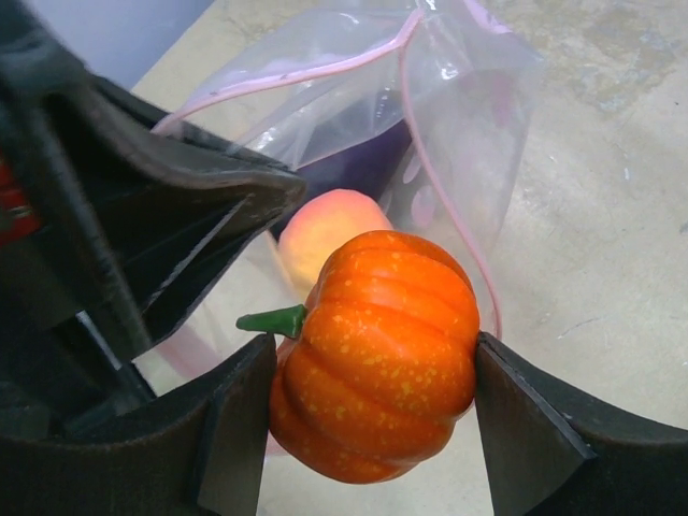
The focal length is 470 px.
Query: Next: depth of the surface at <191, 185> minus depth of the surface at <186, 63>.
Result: -36.3 centimeters
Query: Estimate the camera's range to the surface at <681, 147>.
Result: 30.9 centimeters
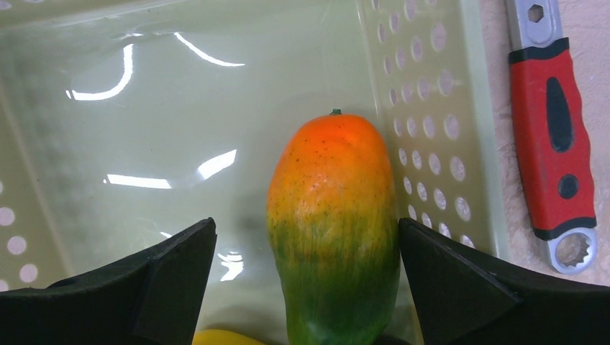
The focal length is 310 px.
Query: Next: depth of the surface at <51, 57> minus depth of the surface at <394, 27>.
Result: 2.6 centimeters
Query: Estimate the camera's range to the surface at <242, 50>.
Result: 16.3 centimeters
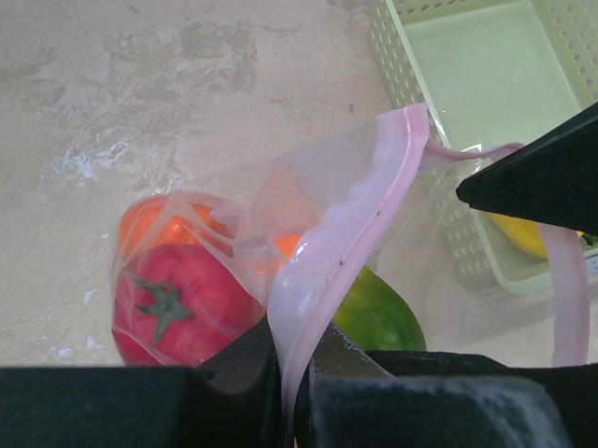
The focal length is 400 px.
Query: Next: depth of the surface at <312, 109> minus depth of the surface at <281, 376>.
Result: 31.5 centimeters
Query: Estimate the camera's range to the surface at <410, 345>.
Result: 22.2 centimeters
